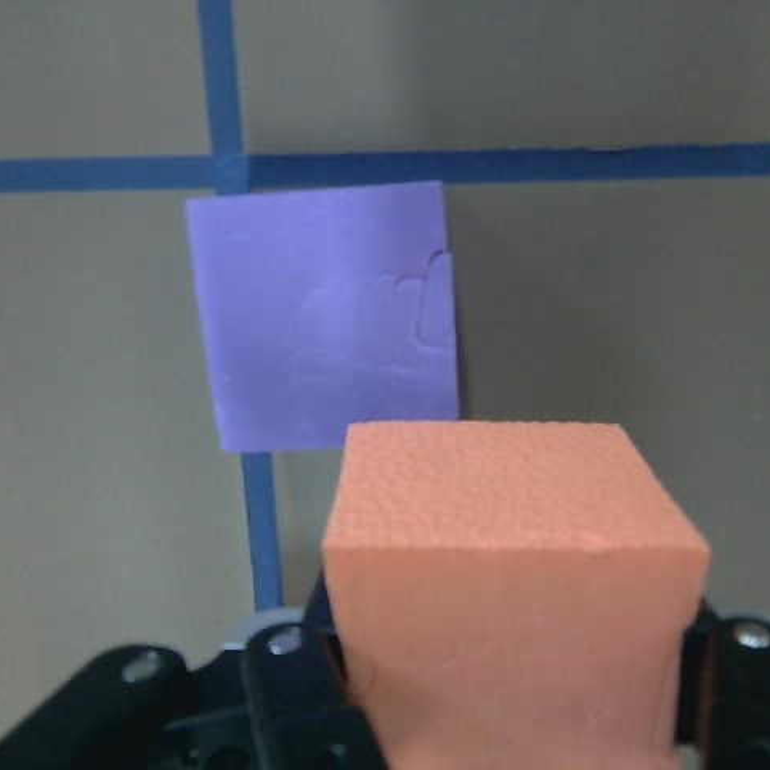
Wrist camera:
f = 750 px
Is the width of the purple block at (324, 284) greater than 10 cm? Format: JSON -> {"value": false}
Imagine someone sliding the orange block at (517, 568) over to the purple block at (324, 284). Right or left, in the image? Format: JSON -> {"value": "left"}
To get the orange block at (517, 568) to the purple block at (324, 284), which way does it have to go in the frame: down or up? Format: JSON -> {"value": "up"}
Depth from the camera, the purple block at (324, 284) as reference: is the orange block at (517, 568) farther or closer? Format: JSON -> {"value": "closer"}
